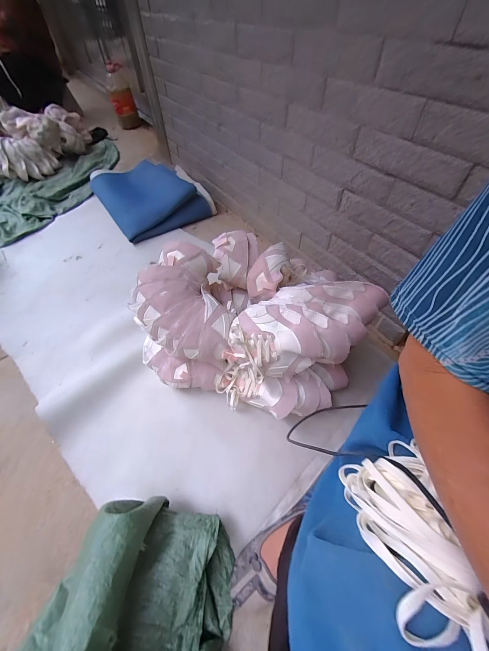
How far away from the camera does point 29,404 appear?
75.4cm

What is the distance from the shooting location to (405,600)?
7.50 inches

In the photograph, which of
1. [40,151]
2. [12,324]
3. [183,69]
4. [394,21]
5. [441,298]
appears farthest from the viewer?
[40,151]

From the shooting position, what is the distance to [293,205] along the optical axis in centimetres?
87.2

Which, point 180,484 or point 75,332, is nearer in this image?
point 180,484

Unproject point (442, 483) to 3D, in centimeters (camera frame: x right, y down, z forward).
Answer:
(13.4, 10.7, 18.1)

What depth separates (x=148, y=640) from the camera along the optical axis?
1.361 feet

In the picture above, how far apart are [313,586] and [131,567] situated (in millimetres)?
317

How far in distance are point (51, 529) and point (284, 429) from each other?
1.848 feet

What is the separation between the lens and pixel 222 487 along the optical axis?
0.606 m

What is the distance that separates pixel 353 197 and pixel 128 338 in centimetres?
76.3

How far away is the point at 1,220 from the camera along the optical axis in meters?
1.425

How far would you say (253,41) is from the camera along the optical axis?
0.741 meters

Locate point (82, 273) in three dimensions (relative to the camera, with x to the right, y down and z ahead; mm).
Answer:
(-668, -214, 1102)

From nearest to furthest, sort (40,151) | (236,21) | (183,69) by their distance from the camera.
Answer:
(236,21) → (183,69) → (40,151)

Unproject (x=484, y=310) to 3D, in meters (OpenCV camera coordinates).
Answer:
(0.149, -0.009, 0.167)

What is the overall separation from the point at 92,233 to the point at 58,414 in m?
0.885

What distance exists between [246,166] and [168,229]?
1.499 ft

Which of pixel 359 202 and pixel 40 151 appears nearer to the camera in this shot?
pixel 359 202

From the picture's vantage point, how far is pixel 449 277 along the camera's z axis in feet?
0.598

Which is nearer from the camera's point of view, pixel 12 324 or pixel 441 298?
pixel 441 298

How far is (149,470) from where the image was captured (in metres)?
0.632

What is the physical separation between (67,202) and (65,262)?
1.808ft
